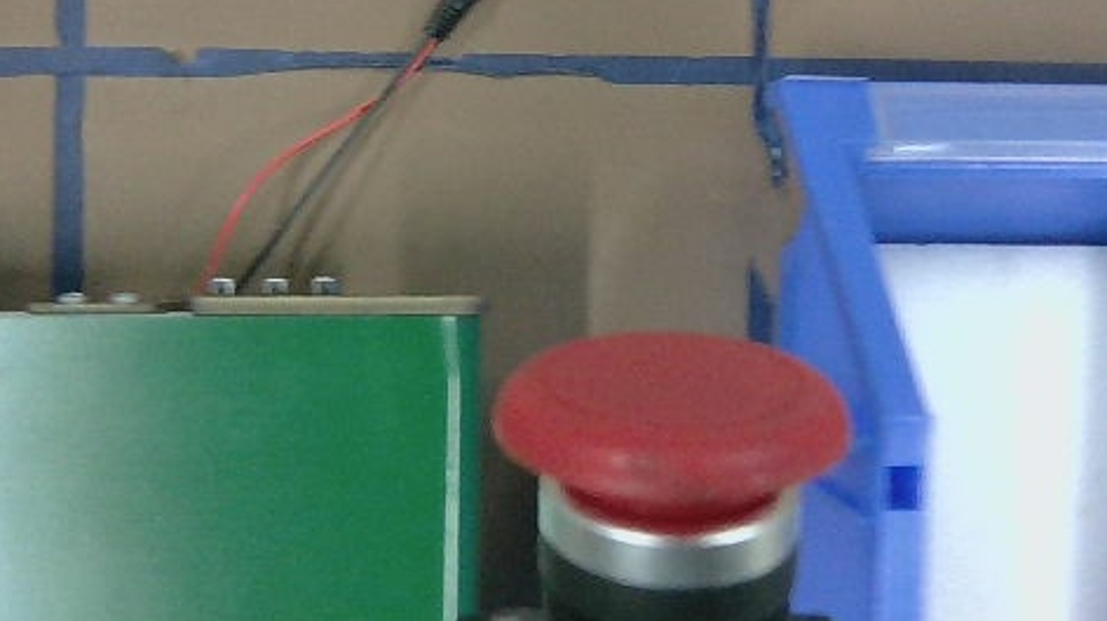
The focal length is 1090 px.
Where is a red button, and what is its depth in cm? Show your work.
Pixel: (674, 430)
Opposite edges: (496, 432), (850, 432)
Apparent size = 850 − 496 = 354 px
Actual size ≈ 4.1 cm
Depth = focal length × actual size ÷ apparent size = 1090 × 4.1 ÷ 354 = 12.6 cm
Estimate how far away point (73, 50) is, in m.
0.366
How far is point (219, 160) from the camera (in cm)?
37.0
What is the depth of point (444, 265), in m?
0.376
